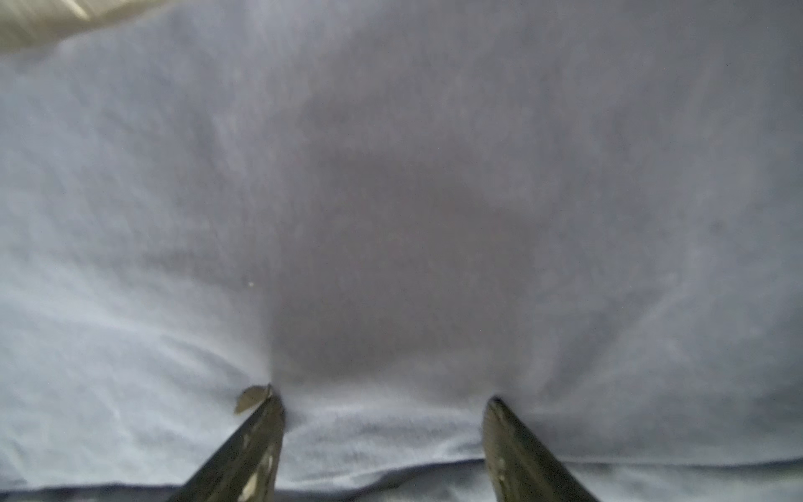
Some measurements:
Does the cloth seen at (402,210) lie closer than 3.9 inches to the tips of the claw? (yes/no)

yes

